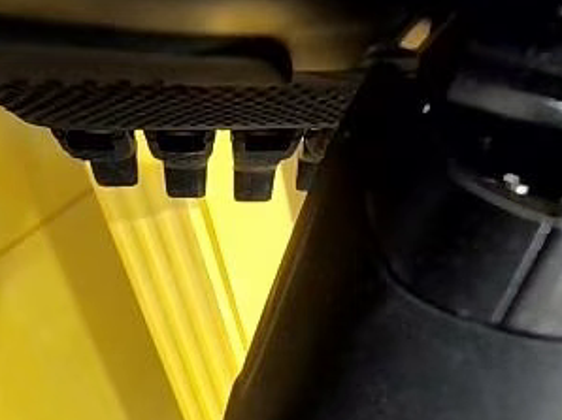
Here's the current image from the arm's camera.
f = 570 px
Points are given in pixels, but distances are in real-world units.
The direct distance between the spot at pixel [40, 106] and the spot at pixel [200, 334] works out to 0.178 m.
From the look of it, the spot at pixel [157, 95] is 0.081 m from the camera.
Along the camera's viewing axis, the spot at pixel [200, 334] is 0.247 m out.
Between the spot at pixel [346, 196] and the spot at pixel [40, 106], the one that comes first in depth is the spot at pixel [346, 196].
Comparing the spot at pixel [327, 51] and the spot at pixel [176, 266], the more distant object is the spot at pixel [176, 266].
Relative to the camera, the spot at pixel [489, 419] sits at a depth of 0.062 m.
